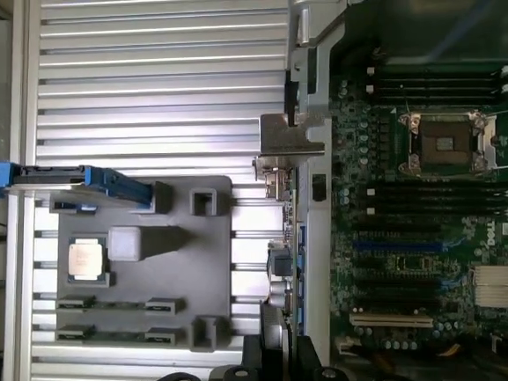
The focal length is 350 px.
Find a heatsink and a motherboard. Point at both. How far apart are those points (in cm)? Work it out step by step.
Heatsink: at (498, 283), depth ≈ 36.7 cm
Motherboard: at (431, 213), depth ≈ 38.2 cm
Offset across the image ≈ 9.9 cm
Depth offset = 38.2 − 36.7 = 1.5 cm
Distance = √(offset across the image² + depth offset²) = √(9.9² + 1.5²) = 10.0 cm
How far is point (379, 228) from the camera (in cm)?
38.5
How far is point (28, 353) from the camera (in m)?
0.431
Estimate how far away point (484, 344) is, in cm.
37.2
